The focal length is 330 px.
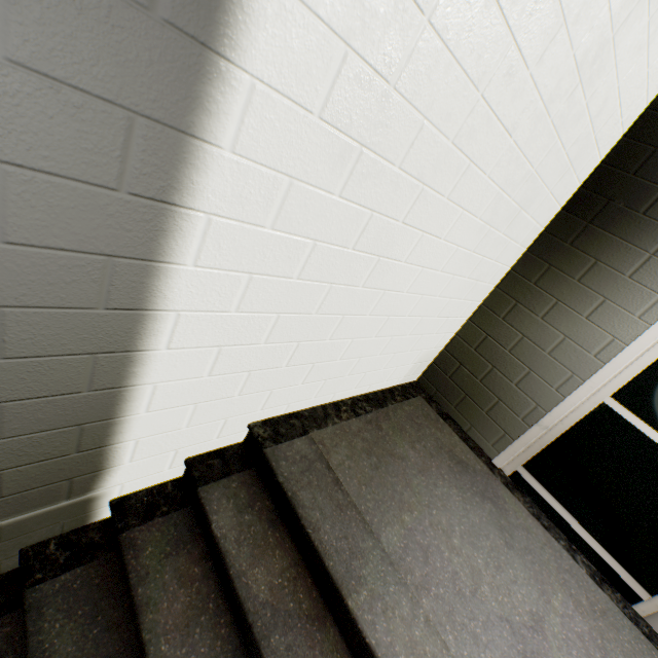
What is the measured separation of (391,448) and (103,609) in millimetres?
1618

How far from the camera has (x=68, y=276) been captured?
79 centimetres

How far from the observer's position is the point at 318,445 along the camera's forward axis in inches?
74.9

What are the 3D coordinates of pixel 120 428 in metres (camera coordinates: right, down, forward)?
(-0.79, 0.38, 1.25)

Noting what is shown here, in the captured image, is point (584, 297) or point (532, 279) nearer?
point (584, 297)

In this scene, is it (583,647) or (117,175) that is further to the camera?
(583,647)

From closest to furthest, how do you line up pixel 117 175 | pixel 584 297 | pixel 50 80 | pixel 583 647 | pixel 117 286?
1. pixel 50 80
2. pixel 117 175
3. pixel 117 286
4. pixel 583 647
5. pixel 584 297

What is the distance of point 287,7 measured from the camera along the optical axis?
2.26 feet

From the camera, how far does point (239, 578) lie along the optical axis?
137 cm

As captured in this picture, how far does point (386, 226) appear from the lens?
4.44ft

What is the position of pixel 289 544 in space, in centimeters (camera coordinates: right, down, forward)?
(-19, 103, 157)

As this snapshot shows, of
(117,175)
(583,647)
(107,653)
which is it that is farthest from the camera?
(583,647)

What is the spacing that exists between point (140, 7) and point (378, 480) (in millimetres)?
2063

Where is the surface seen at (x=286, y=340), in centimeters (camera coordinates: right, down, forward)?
(-19, 5, 149)

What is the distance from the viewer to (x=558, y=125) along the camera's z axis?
1596mm

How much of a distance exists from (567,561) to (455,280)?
1.96m

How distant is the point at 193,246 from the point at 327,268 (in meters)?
0.54

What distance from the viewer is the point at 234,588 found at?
134 cm

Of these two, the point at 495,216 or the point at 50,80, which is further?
the point at 495,216

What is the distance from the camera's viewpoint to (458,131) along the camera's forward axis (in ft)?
4.01

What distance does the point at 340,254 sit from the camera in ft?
4.29

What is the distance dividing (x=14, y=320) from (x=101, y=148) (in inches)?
18.4

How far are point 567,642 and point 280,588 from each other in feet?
4.97
